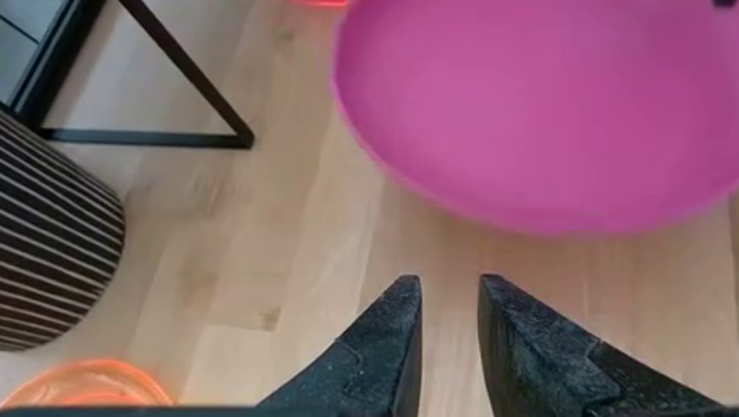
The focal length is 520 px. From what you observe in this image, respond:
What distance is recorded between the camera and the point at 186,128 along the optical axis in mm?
388

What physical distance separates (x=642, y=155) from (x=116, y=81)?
1.302 feet

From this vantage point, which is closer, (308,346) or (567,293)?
(567,293)

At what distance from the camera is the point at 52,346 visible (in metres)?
0.338

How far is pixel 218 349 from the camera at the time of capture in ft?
0.992

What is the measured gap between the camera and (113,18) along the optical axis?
0.472 metres

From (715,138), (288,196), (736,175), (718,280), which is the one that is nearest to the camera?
(736,175)

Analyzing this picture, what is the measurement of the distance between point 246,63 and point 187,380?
0.749ft

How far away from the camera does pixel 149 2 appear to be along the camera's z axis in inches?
18.44

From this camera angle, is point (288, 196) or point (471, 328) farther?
point (288, 196)

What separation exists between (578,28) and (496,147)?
0.082 meters

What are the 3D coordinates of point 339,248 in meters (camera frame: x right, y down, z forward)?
(-0.017, 0.023, 0.308)

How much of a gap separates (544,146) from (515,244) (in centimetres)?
7.8

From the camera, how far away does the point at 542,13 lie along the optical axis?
0.252 m

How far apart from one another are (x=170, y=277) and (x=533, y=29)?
0.256 metres

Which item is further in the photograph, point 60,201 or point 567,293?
point 60,201

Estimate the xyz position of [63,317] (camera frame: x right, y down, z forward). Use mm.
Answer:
(-187, 67, 330)

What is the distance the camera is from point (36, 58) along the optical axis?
1.452ft

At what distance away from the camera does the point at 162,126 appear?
0.396 metres

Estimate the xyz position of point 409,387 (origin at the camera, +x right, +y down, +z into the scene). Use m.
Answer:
(0.006, 0.026, 0.077)

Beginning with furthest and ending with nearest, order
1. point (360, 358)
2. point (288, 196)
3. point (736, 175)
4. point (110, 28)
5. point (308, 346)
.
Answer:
point (110, 28), point (288, 196), point (308, 346), point (736, 175), point (360, 358)

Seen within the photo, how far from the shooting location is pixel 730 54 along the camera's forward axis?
0.216m

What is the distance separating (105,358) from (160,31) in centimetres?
19.3
